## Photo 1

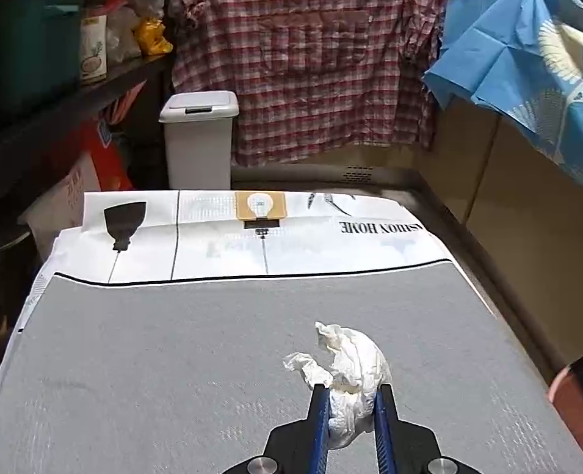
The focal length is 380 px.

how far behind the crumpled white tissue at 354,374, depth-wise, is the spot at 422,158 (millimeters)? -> 1089 millimeters.
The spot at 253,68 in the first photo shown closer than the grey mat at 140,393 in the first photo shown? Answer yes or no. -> No.
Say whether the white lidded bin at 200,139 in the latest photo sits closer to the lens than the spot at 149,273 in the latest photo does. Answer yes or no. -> No.
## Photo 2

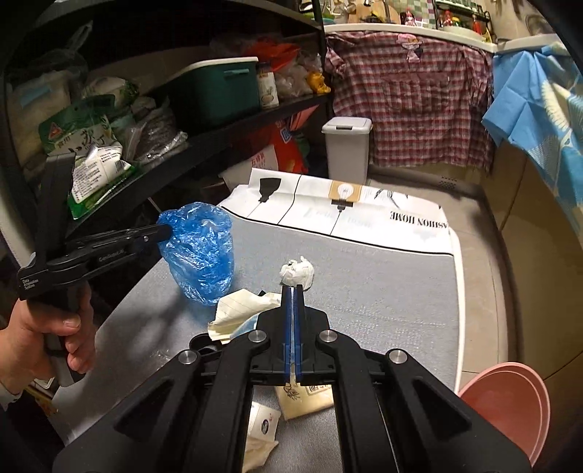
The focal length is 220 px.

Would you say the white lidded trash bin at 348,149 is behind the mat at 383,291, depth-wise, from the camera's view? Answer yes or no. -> Yes.
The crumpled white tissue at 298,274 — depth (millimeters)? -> 277 millimeters.
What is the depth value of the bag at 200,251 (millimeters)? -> 226 millimeters.
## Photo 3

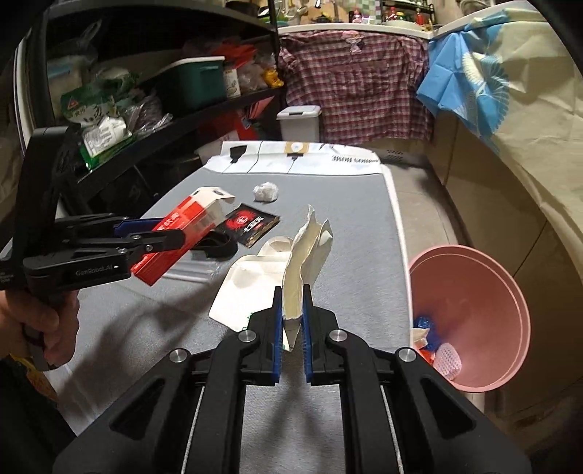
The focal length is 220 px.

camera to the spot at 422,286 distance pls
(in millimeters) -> 353 millimeters.
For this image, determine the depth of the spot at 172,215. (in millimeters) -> 195 millimeters.
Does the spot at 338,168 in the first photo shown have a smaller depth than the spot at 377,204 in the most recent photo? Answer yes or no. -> No.
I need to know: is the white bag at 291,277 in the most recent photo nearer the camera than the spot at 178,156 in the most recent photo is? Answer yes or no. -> Yes.
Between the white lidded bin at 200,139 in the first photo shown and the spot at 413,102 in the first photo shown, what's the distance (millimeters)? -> 668 millimeters.
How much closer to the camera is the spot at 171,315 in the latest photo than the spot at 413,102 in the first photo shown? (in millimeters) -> 884 millimeters.
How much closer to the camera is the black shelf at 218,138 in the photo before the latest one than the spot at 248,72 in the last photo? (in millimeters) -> 433 millimeters.
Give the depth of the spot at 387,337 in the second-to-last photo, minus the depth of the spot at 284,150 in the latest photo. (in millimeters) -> -314 millimeters.
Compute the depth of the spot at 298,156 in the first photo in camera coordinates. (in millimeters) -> 1179 millimeters.
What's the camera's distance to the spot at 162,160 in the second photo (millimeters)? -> 329 millimeters.
